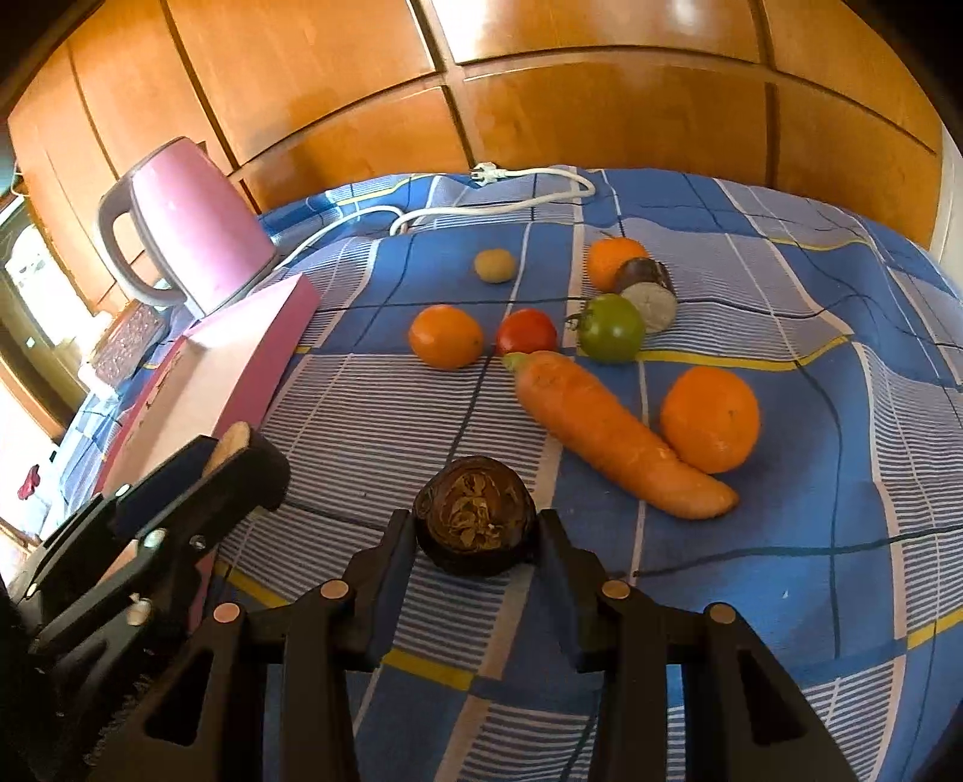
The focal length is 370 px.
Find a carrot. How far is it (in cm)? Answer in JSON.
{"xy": [560, 394], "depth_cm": 13.7}
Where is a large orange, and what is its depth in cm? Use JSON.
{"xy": [710, 411], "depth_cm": 11.0}
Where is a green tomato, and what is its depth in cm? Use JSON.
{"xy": [610, 324], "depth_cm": 15.7}
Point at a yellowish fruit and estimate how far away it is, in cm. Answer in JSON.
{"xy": [496, 267], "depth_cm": 23.2}
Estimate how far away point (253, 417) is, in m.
0.194
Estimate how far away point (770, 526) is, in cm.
9.9
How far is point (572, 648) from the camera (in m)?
0.067
